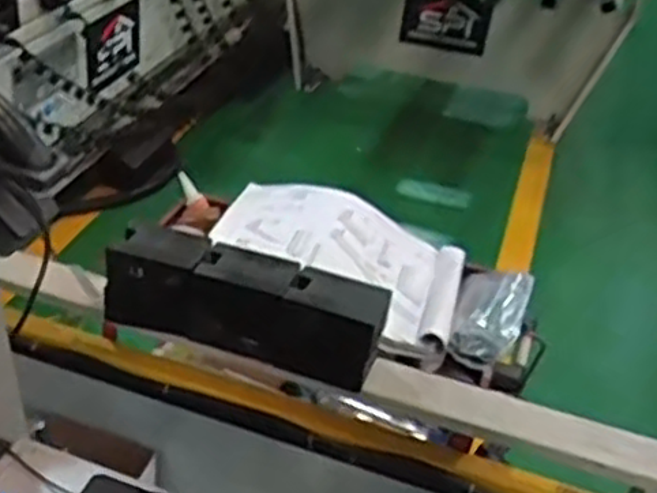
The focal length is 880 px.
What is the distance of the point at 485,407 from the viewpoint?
1301 millimetres

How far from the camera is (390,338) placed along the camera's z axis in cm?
145.2

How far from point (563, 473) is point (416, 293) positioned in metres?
0.43

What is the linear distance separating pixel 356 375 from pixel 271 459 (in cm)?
27.2

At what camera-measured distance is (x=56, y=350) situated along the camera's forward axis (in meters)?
1.55

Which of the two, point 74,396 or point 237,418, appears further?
point 74,396

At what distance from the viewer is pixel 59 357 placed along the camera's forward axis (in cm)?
155.7

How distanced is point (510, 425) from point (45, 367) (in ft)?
2.78

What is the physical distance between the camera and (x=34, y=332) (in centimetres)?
154.0

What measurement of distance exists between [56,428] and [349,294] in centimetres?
75.9

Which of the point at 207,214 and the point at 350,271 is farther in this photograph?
the point at 207,214

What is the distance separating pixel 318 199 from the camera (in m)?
1.68

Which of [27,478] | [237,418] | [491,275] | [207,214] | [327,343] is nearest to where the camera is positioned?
[27,478]

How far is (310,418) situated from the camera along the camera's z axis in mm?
1475

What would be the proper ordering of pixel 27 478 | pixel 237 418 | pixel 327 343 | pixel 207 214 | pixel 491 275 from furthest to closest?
pixel 207 214, pixel 491 275, pixel 237 418, pixel 327 343, pixel 27 478

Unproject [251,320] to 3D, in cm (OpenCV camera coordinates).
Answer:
(-11.9, 11.5, 134.7)

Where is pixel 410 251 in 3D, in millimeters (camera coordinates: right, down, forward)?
(151, 10, 1656)

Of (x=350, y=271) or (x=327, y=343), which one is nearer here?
(x=327, y=343)

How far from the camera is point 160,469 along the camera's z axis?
5.558 ft

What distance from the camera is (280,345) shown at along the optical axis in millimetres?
1349

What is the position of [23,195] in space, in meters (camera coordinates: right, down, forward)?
(-0.273, -0.046, 0.772)

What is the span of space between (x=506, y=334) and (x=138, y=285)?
0.62m

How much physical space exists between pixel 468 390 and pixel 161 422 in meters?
0.57
